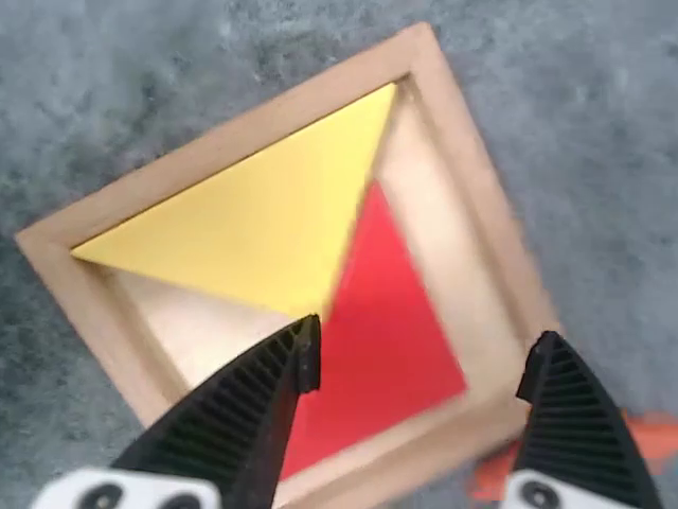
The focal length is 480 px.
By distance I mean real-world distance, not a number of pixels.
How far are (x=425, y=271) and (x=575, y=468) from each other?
77 millimetres

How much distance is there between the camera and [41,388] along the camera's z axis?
14.8 cm

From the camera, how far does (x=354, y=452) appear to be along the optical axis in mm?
160

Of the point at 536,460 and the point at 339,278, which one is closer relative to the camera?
the point at 536,460

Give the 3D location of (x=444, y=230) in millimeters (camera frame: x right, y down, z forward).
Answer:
(34, -6, 149)

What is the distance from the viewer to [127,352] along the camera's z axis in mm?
142

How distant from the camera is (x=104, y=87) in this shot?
0.133 metres

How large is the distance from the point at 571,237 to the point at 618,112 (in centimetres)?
4.0

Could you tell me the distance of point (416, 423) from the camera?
0.159 m

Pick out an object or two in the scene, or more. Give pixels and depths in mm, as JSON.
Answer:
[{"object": "red triangle", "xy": [371, 319], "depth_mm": 151}, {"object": "tray", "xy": [245, 126], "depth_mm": 135}]

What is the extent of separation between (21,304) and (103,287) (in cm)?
2.5

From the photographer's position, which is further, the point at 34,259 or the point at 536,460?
the point at 34,259

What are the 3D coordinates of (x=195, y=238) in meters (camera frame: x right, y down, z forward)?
(-0.040, -0.003, 0.139)

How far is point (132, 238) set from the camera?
5.41 inches

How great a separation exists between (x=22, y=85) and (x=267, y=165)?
0.069 m

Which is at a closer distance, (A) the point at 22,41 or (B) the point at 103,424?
(A) the point at 22,41

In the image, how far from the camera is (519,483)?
0.244 ft

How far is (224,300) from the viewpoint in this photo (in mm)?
148
